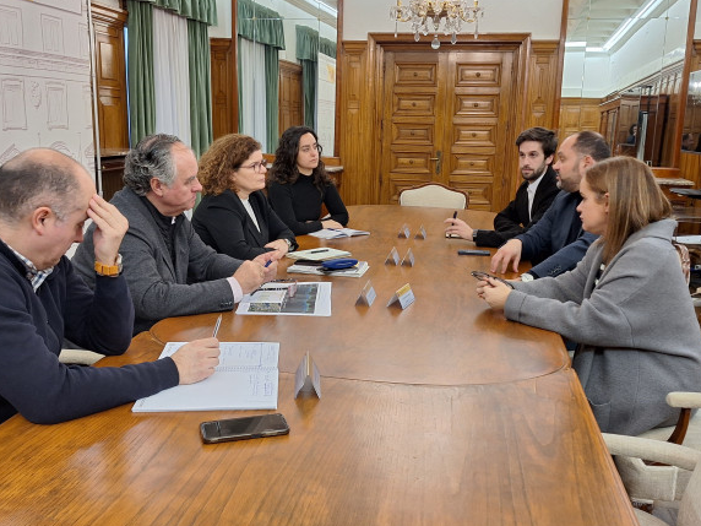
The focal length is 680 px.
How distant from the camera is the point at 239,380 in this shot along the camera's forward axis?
1.48 metres

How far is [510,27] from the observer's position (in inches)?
266

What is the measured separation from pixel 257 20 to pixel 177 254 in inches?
207

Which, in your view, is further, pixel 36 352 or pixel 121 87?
pixel 121 87

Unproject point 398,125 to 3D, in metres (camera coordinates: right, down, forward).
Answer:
(0.51, -1.45, 7.19)

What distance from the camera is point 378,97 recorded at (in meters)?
7.08

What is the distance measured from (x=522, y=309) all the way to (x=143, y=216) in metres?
1.20

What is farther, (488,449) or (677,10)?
(677,10)

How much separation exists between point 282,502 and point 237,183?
2.25 metres

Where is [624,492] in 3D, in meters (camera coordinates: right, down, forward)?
(0.44, 0.37, 1.11)

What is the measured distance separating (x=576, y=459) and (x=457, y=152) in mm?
6186

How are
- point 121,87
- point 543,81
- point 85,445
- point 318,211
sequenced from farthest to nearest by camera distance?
1. point 543,81
2. point 121,87
3. point 318,211
4. point 85,445

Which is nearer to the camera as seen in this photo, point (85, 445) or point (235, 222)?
point (85, 445)

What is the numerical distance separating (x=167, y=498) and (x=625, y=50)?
659 cm

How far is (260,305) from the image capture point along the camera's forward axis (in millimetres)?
2124

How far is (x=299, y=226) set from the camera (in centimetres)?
387

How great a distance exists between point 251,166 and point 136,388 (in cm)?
188

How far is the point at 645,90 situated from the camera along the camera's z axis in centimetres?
655

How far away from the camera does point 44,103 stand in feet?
11.0

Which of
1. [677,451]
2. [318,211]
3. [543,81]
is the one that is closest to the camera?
[677,451]

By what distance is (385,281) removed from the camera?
2.58 metres

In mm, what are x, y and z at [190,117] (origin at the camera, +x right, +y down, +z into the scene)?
(-1534, -1399, 6454)

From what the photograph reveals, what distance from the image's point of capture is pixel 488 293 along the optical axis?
2.13 meters
